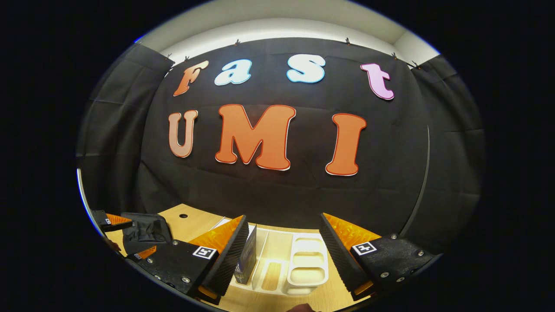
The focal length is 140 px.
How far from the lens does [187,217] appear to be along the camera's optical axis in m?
0.617

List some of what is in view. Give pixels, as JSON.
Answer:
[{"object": "schoolbag", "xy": [145, 229]}, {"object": "blue book", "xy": [247, 260]}, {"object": "bookshelf", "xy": [303, 268]}]

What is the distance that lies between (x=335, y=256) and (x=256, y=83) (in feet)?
2.243

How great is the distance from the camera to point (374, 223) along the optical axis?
1.856 feet

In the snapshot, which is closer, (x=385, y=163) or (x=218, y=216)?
(x=385, y=163)

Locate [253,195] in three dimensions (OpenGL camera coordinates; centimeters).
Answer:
(-12.5, -19.3, -64.4)

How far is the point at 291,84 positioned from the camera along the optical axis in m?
0.514

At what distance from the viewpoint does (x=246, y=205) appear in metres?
0.668

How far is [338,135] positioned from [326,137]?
51 mm

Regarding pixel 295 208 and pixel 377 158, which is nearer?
pixel 377 158

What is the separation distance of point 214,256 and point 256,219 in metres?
0.690

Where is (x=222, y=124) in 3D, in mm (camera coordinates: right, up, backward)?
(-265, 189, -595)

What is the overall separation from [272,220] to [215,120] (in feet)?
2.105

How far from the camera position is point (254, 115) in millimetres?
561

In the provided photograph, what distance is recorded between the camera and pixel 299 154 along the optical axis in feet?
1.834

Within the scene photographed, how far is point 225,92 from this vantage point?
572 millimetres

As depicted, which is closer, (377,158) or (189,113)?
(377,158)

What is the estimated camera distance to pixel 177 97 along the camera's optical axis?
0.629 m
